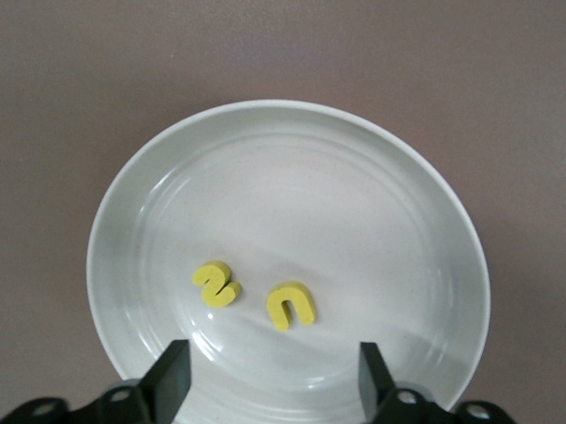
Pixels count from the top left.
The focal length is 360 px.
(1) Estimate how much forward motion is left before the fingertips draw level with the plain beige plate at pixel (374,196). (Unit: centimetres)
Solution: That'd be 1.7 centimetres.
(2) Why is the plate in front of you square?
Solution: The plate is actually round, not square.
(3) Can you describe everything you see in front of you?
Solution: A shiny, pale round plate sits on a plain brownish surface, with two small yellow character-shaped pieces lying on it. One looks like a 3 and the other is an arch shape like a lowercase n. The black fingers of my gripper show at the bottom edge of the view.
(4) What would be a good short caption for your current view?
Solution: Two yellow characters on a pale plate
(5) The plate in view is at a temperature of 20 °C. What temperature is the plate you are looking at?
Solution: 20 °C
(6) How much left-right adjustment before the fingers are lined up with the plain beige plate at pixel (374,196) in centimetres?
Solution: I'd say 4.6 centimetres right.
